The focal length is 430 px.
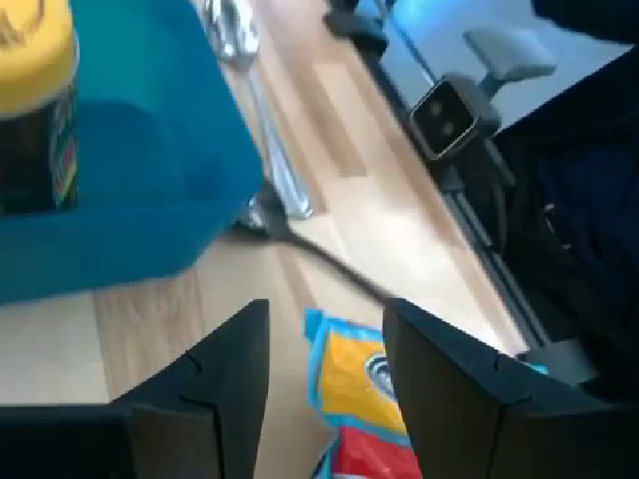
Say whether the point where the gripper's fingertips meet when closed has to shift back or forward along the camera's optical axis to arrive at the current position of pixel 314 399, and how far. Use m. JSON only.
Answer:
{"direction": "forward", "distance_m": 0.044}

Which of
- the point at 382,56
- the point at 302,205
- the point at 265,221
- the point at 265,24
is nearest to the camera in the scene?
the point at 265,221

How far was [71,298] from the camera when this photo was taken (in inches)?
6.62

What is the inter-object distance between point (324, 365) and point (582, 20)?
30.79 inches

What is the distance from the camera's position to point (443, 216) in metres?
0.300

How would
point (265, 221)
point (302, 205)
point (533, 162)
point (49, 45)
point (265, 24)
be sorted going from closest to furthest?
point (49, 45) < point (265, 221) < point (302, 205) < point (265, 24) < point (533, 162)

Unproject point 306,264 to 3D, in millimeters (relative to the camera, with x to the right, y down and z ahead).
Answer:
(-7, 13, 229)

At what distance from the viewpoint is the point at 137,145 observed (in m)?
0.219

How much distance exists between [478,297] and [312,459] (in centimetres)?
15.0

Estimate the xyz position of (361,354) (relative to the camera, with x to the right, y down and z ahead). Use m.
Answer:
(0.015, 0.043, 0.163)

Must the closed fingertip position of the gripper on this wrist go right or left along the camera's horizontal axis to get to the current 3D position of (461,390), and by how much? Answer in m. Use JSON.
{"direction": "right", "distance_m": 0.019}

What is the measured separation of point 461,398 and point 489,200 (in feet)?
0.827

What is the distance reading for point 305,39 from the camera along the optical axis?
343mm

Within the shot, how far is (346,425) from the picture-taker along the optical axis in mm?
147

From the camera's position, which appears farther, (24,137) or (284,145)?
(284,145)

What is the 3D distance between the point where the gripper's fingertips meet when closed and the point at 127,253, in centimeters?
8.6

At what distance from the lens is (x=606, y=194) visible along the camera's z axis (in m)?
0.614

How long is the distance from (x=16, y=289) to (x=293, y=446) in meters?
0.122

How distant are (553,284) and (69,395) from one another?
0.618m

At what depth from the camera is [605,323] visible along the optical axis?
2.006ft

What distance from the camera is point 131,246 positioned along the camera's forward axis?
0.149 metres

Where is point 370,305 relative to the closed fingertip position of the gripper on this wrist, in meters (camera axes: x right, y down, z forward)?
(0.023, 0.015, 0.124)

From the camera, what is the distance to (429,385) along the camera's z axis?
81 mm

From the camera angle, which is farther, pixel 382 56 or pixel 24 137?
pixel 382 56

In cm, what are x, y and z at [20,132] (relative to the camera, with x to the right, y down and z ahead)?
(-7.2, -2.6, 9.9)

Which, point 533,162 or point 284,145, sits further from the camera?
point 533,162

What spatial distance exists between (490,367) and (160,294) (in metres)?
0.150
